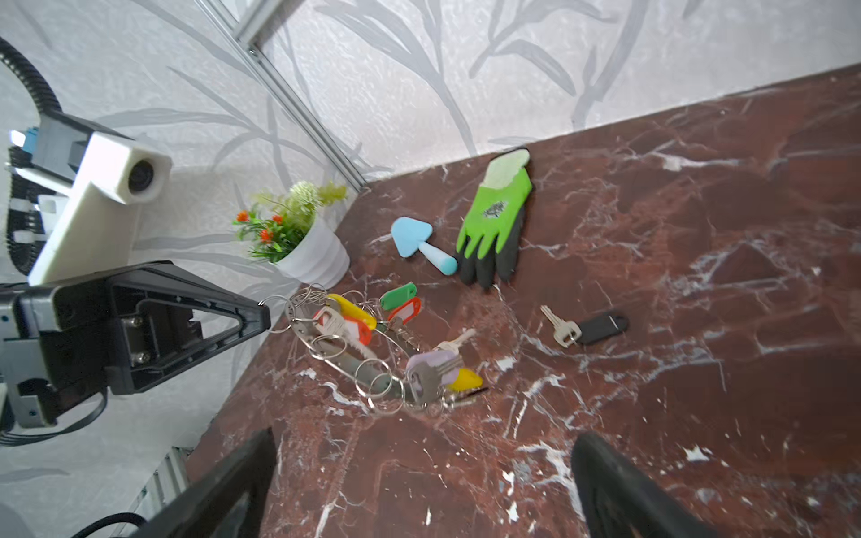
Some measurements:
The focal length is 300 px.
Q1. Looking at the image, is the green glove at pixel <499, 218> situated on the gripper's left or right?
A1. right

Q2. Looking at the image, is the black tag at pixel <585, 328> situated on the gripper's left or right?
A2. right

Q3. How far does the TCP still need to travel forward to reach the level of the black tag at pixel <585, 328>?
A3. 18 centimetres

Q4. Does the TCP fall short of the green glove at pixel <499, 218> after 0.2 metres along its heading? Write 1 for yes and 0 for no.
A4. 1

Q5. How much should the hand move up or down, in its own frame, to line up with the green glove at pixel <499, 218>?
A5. down by 5 centimetres

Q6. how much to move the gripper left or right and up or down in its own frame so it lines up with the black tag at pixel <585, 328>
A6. right by 17 centimetres, then down by 10 centimetres

